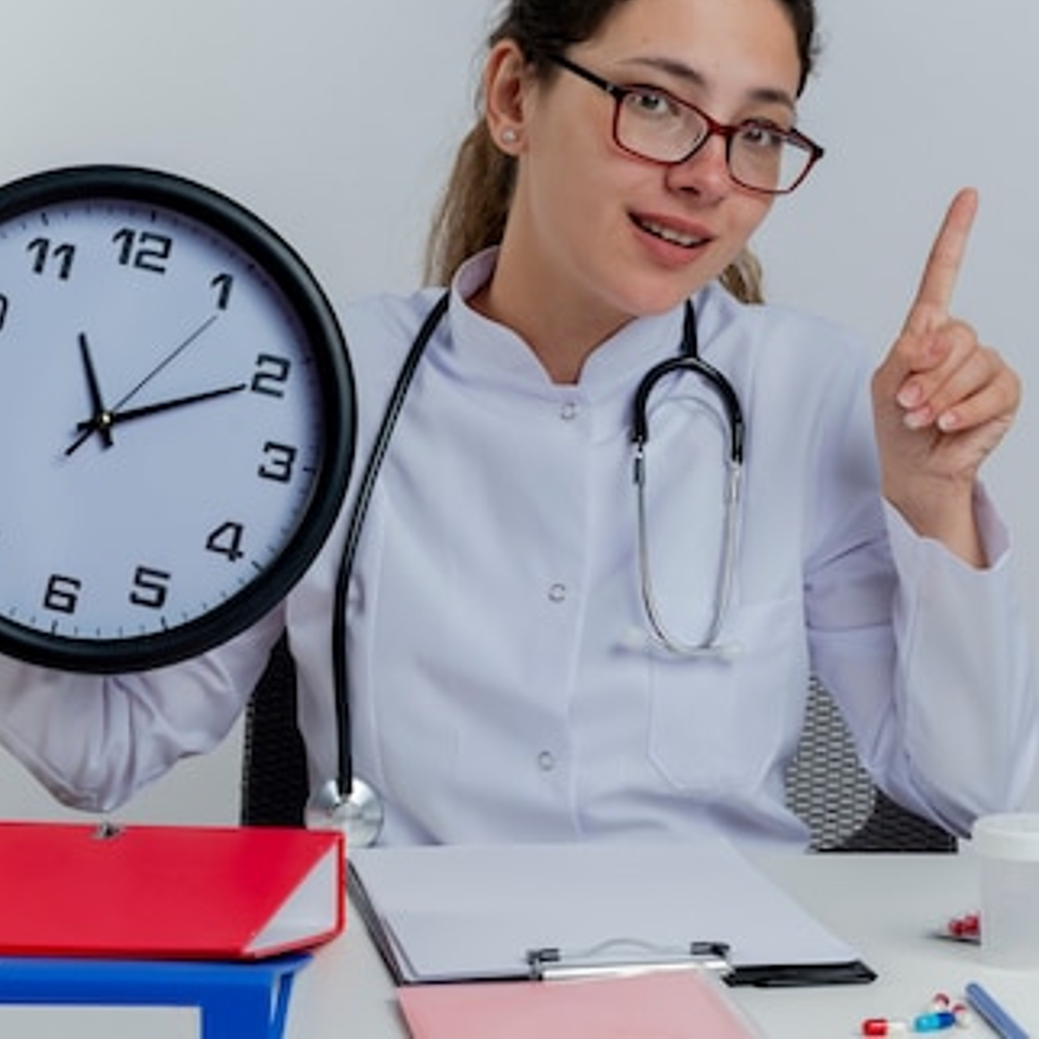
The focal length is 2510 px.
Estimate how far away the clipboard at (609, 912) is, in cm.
152.2
